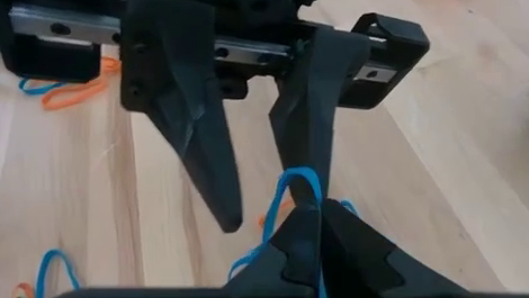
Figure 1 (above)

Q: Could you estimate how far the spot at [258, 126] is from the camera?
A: approx. 34.0 centimetres
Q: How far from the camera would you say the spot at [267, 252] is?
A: approx. 7.0 centimetres
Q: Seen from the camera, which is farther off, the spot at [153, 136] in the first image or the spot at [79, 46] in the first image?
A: the spot at [153, 136] in the first image
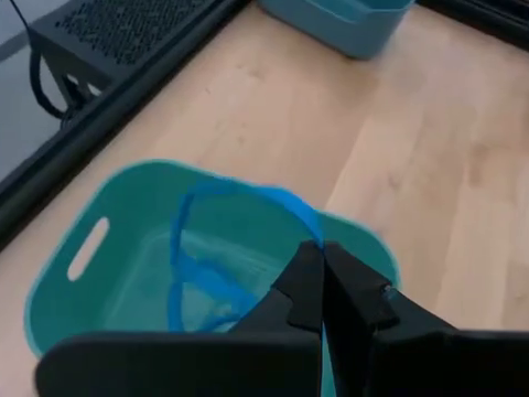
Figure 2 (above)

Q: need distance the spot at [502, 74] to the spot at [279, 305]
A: approx. 41.8 centimetres
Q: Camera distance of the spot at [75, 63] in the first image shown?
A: approx. 16.1 centimetres
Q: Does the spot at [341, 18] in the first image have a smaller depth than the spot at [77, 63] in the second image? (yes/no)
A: yes
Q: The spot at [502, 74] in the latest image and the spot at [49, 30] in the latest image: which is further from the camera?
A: the spot at [49, 30] in the latest image
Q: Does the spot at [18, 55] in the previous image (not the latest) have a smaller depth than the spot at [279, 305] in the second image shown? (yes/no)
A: no
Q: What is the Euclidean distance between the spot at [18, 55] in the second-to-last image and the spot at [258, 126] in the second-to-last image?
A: approx. 21.3 centimetres
